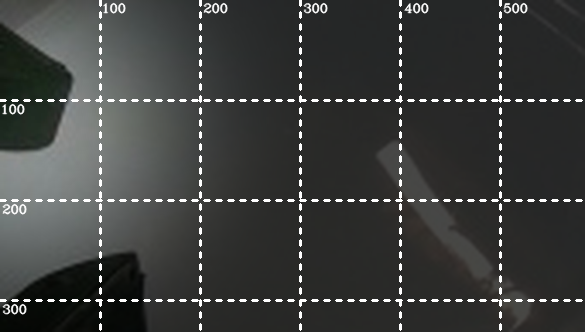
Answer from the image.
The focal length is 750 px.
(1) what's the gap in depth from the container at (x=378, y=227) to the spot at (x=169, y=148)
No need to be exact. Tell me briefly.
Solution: Approximately 33 millimetres.
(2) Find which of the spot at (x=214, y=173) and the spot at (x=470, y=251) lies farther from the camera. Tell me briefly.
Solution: Probably the spot at (x=214, y=173).
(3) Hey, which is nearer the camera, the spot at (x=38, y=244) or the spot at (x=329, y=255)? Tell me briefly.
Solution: It looks like the spot at (x=329, y=255) is nearer.
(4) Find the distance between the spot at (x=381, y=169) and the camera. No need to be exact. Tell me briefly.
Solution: About 190 millimetres.
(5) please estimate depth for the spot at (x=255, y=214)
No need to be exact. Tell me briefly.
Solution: It's 195 millimetres away.
